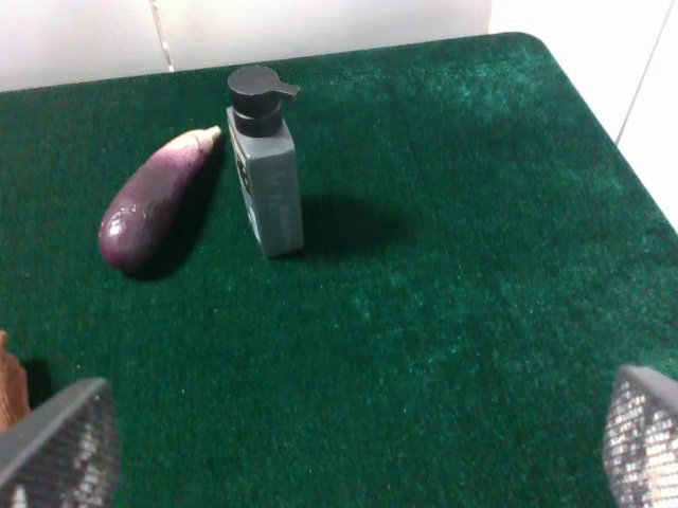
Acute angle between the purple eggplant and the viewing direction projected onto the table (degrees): 19
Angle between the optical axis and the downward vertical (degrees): 40
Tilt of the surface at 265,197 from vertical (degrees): 2
